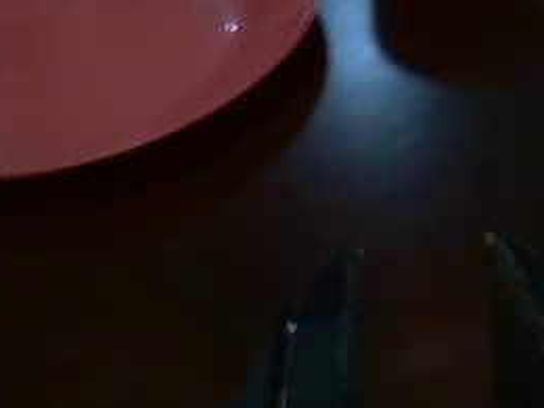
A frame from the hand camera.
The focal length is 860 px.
Seen from the camera, the point at 392,193 lies at a depth of 0.306 meters.
Looking through the camera, the point at 1,212 is about 0.337 meters away.
The range from the camera to the point at 91,21 is 0.425 meters.
